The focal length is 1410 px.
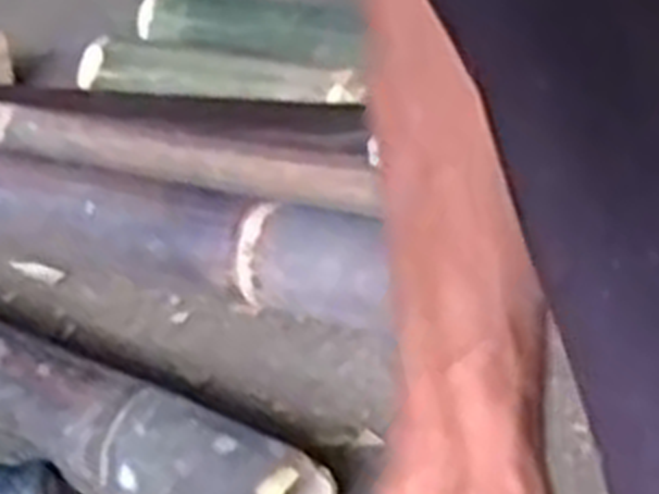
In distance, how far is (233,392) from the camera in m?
0.742

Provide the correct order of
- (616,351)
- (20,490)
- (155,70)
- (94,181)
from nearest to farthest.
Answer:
(616,351)
(20,490)
(94,181)
(155,70)

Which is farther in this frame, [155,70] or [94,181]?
[155,70]

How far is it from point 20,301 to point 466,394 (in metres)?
0.509

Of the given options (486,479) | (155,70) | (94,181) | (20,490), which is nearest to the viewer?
(486,479)

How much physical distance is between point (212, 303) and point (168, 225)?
5.6 cm

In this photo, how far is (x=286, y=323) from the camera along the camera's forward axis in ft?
2.599

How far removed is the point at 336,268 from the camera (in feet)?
2.450

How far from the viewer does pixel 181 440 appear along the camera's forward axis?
2.068 ft

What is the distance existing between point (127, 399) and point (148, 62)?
0.385 metres

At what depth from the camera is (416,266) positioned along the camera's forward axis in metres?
0.401

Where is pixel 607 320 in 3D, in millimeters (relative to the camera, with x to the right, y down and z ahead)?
(44, 12, 224)

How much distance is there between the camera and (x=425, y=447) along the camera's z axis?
38.8cm

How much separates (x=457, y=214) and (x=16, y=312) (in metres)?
0.496

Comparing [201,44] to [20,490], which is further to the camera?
[201,44]

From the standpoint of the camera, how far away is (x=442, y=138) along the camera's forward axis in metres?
0.401

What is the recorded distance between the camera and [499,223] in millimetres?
392

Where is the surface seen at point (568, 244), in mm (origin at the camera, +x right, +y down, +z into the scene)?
(37, 0, 216)

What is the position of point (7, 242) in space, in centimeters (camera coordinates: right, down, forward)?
(-19.5, -0.3, 86.0)

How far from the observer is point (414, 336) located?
393 mm

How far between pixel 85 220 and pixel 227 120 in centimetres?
12.5

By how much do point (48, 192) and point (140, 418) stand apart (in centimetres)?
23.3

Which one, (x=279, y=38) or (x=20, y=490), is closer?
(x=20, y=490)
